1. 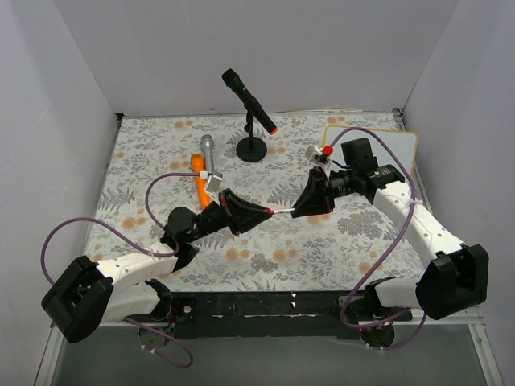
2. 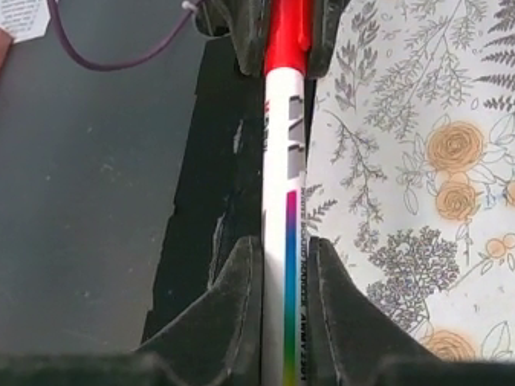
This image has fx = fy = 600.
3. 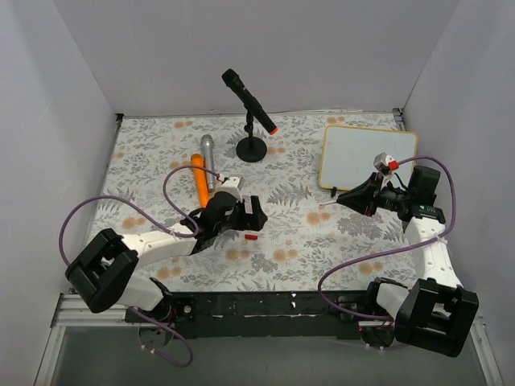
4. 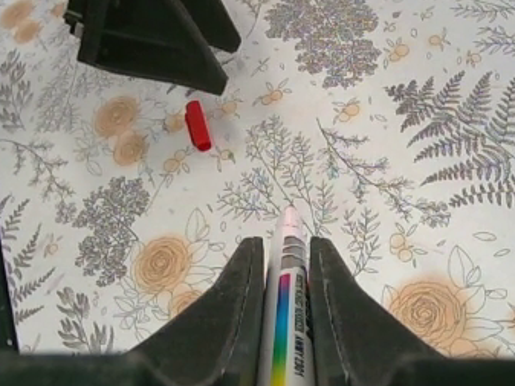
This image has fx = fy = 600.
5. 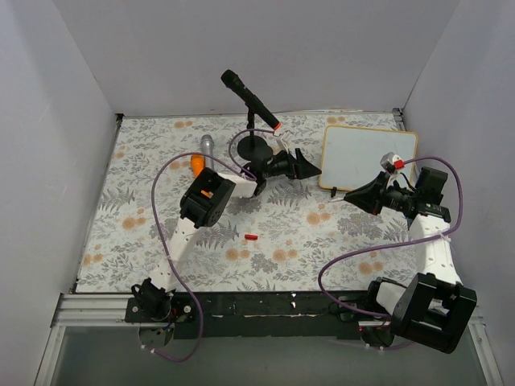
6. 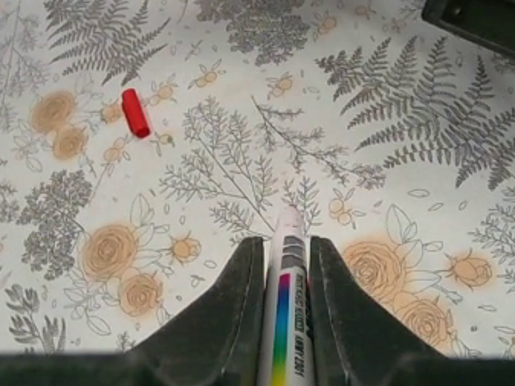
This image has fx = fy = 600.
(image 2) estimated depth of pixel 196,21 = 0.616 m.
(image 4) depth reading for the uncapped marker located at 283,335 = 0.107 m.
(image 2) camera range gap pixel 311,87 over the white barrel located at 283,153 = 0.355 m.
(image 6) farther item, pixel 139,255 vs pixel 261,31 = Pixel 261,31.
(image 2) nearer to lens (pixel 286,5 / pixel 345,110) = Pixel 286,5.
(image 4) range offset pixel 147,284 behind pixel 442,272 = 0.062 m.
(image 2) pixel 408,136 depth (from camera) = 0.429 m.
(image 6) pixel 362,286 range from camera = 0.332 m.
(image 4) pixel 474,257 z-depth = 0.330 m.
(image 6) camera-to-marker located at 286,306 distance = 0.117 m.
